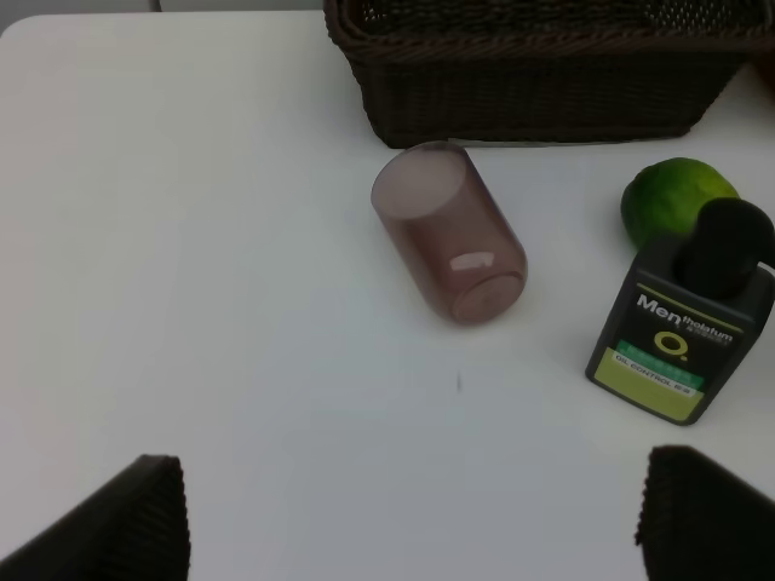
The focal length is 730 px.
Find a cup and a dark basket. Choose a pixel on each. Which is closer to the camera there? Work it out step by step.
Cup: pixel (451, 230), depth ≈ 40.9 cm
Dark basket: pixel (534, 91), depth ≈ 48.5 cm
Compare the depths: 40.9 < 48.5
Answer: cup
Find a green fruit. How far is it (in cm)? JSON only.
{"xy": [672, 200], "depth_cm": 44.0}
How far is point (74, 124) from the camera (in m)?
0.54
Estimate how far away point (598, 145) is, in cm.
53.8
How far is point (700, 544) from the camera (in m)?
0.10
